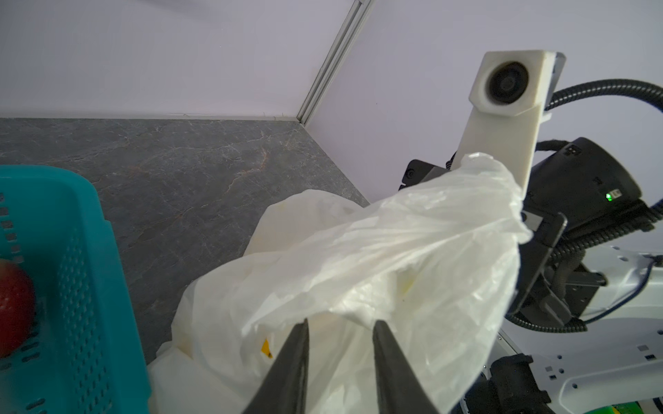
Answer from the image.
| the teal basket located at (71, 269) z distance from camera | 21 cm. |
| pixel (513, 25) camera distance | 50 cm. |
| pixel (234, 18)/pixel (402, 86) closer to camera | Pixel (234, 18). |
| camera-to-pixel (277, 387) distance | 6 cm. |
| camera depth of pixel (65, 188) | 20 cm. |
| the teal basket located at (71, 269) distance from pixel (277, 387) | 26 cm. |
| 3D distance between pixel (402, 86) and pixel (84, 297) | 70 cm. |
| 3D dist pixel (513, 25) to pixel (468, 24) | 9 cm. |
